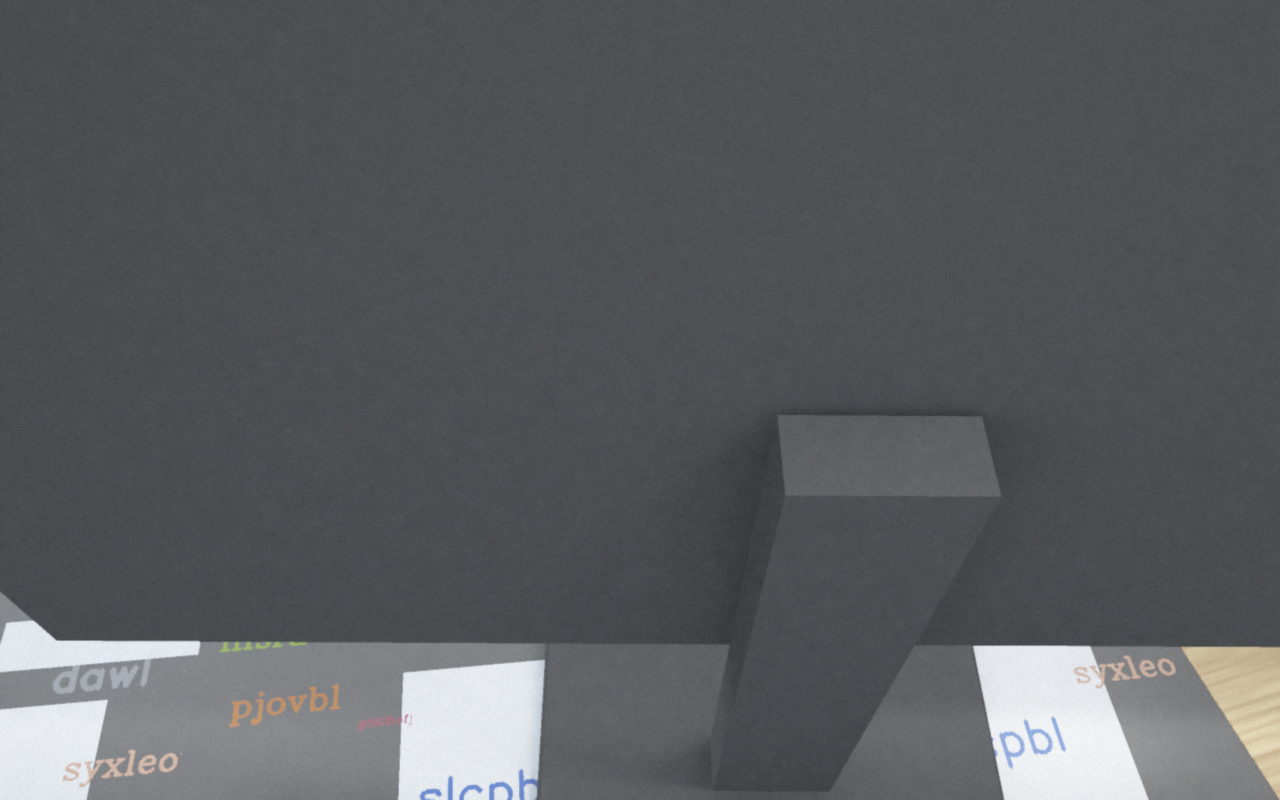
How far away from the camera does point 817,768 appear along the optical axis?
44.5 centimetres

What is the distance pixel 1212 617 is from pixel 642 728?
0.254 m

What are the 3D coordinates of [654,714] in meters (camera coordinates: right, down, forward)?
(0.007, 0.154, 0.495)

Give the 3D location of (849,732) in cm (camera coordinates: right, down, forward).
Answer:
(8.4, 13.4, 40.6)

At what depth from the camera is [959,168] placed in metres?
0.204

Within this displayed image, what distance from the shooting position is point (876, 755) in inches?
19.09

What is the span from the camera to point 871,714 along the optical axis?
0.389 m

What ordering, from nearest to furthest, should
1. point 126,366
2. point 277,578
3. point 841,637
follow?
1. point 126,366
2. point 841,637
3. point 277,578

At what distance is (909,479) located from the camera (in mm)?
260

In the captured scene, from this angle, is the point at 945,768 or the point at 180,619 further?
the point at 945,768

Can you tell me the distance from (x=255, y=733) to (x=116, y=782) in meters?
0.065

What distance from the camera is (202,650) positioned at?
0.523 metres

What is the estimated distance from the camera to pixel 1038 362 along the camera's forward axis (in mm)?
255

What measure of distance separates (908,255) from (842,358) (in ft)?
0.124

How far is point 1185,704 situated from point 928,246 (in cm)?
40.5

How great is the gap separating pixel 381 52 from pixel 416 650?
39.8cm

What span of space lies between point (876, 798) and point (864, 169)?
0.362m

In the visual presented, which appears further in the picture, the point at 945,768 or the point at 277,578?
the point at 945,768

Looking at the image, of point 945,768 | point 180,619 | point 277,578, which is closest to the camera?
point 277,578

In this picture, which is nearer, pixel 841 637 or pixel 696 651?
pixel 841 637

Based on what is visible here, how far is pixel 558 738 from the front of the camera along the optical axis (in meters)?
0.488

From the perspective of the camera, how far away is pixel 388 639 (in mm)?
397

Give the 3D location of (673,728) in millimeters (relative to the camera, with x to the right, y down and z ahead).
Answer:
(16, 160, 491)
